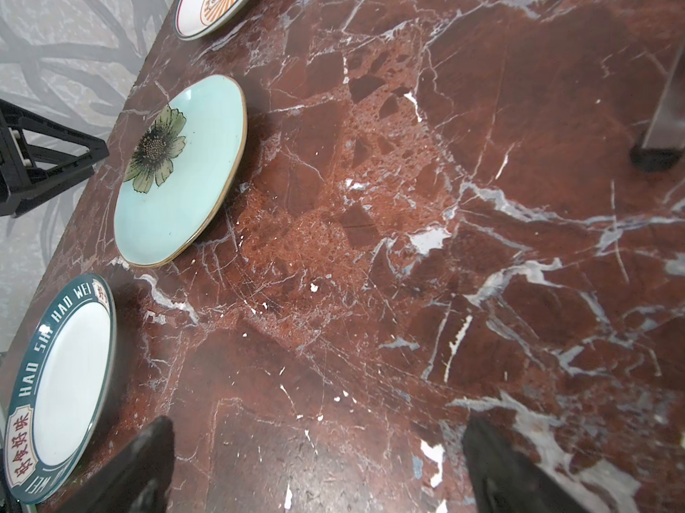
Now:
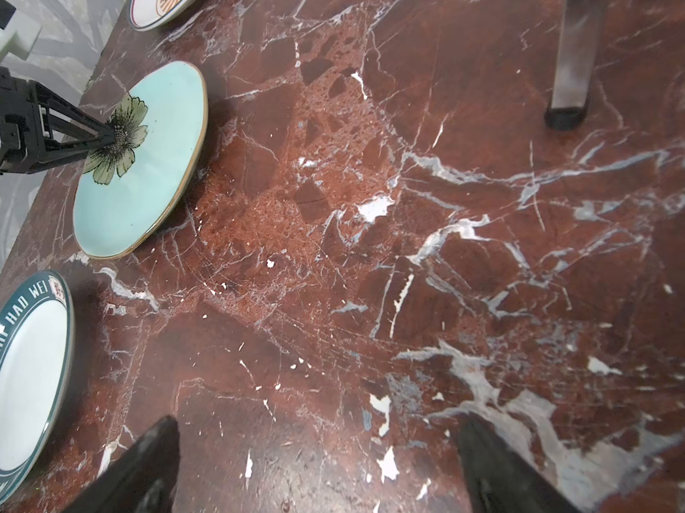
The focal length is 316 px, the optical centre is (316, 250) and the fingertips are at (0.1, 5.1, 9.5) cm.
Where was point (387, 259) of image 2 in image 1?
[442, 296]
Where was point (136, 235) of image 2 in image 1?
[174, 245]
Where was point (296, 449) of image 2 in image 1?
[339, 486]
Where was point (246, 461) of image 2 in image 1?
[286, 491]
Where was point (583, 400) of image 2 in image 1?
[674, 481]
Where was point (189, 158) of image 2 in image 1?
[228, 172]
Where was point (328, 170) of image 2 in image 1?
[377, 194]
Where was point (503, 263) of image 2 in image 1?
[577, 314]
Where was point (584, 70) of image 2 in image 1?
out of view
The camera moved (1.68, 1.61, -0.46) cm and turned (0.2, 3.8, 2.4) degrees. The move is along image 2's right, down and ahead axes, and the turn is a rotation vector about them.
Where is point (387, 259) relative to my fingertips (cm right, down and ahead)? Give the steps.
In image 1: (442, 296)
Lens distortion: small
Without the rotation = (442, 296) rotated by (-0.2, -3.8, -2.4) degrees = (420, 291)
Parallax in x = 420 − 387 = 33 px
Pixels from centre = 420 − 316 = 104 px
Depth = (focal length × move right − pixels from centre × move ahead) ÷ parallax = (316 × 1.68 − 104 × (-0.46)) ÷ 33 = (530.88 − (-47.84)) ÷ 33 = 578.72 ÷ 33 = 17.5 cm
Right of the camera = (x − centre x) × depth ÷ focal length = (387 − 316) × 17.5 ÷ 316 = 3.9 cm
Down from the camera = (y − centre y) × depth ÷ focal length = (259 − 250) × 17.5 ÷ 316 = 0.5 cm
Offset = (right, down, depth) − fingertips = (3.9, 0.5, 17.5) − (0.1, 5.1, 9.5) = (3.8, -4.6, 8.0) cm
Would the fingertips close on that exact spot? no
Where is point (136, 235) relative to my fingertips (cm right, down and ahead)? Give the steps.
In image 1: (174, 245)
Lens distortion: small
Without the rotation = (174, 245) rotated by (-0.2, -3.8, -2.4) degrees = (148, 253)
Parallax in y = 253 − 235 = 18 px
Pixels from centre = 253 − 250 = 3 px
Depth = (focal length × move down − pixels from centre × move ahead) ÷ parallax = (316 × 1.61 − 3 × (-0.46)) ÷ 18 = (508.76 − (-1.38)) ÷ 18 = 510.14 ÷ 18 = 28.3 cm
Right of the camera = (x − centre x) × depth ÷ focal length = (136 − 316) × 28.3 ÷ 316 = -16.1 cm
Down from the camera = (y − centre y) × depth ÷ focal length = (235 − 250) × 28.3 ÷ 316 = -1.3 cm
Offset = (right, down, depth) − fingertips = (-16.1, -1.3, 28.3) − (0.1, 5.1, 9.5) = (-16.2, -6.4, 18.8) cm
Would the fingertips close on that exact spot? no
